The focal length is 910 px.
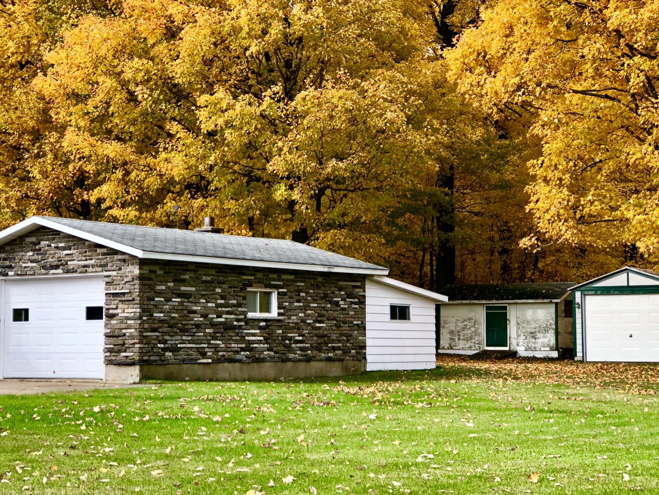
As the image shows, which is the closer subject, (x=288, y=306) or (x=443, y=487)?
(x=443, y=487)

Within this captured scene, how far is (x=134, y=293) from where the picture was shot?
17712mm

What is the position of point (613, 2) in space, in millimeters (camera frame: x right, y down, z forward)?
(6640, -5722, 21355)

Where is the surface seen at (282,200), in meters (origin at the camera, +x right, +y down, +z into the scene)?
(-1.39, -1.39, 27.25)

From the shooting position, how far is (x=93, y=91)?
96.4ft

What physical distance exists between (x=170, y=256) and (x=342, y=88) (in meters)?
10.7

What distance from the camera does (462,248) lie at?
133 feet

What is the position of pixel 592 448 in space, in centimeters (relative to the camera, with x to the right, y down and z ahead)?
(288, 220, 1004)

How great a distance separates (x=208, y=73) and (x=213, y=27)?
1.43 m

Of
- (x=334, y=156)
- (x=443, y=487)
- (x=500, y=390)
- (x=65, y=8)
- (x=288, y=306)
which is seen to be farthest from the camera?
(x=65, y=8)

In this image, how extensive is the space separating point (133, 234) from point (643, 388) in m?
10.9

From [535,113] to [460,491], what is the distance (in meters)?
25.5

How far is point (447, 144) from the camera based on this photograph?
30.8m

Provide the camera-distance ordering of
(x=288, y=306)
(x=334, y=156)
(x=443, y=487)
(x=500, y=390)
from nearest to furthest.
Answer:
(x=443, y=487) < (x=500, y=390) < (x=288, y=306) < (x=334, y=156)

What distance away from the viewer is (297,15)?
1062 inches

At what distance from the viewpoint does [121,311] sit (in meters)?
17.9

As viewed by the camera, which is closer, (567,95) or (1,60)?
(567,95)

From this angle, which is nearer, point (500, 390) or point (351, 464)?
point (351, 464)

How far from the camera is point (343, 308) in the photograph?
867 inches

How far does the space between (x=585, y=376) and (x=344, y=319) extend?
5.93 m

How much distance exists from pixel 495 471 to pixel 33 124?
25.0 metres

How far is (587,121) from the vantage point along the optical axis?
23.2 m

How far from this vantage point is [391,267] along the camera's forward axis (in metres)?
39.6
